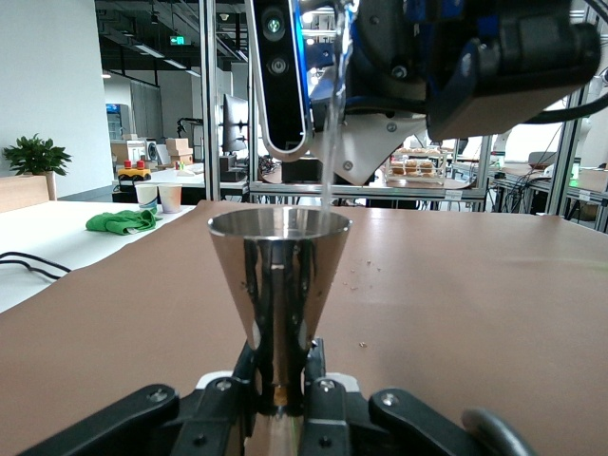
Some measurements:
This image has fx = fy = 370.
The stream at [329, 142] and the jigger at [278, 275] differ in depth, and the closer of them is the jigger.
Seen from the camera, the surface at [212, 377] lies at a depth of 136 millimeters.
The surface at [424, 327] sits 477 millimeters from the camera.
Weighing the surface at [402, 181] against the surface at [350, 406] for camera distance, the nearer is the surface at [350, 406].
